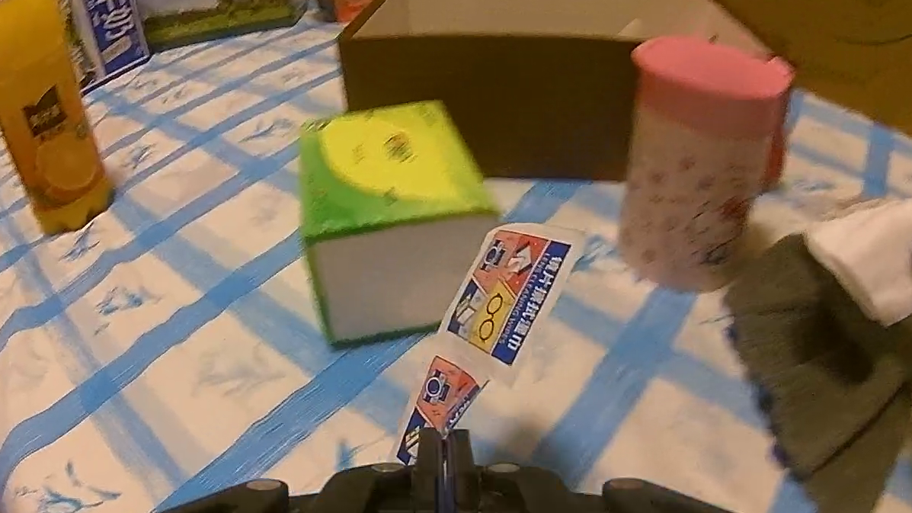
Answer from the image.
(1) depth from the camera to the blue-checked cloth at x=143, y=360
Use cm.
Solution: The camera sees the blue-checked cloth at x=143, y=360 at a depth of 31.6 centimeters.
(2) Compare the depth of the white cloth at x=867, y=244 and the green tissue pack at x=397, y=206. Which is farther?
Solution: For the white cloth at x=867, y=244 versus the green tissue pack at x=397, y=206, the deeper object is the green tissue pack.
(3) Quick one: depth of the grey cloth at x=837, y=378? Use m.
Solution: In this image, the depth of the grey cloth at x=837, y=378 is roughly 0.231 meters.
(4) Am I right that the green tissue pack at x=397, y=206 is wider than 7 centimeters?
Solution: yes
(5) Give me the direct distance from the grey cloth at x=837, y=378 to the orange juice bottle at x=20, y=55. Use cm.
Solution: The direct distance between the grey cloth at x=837, y=378 and the orange juice bottle at x=20, y=55 works out to 60.4 centimeters.
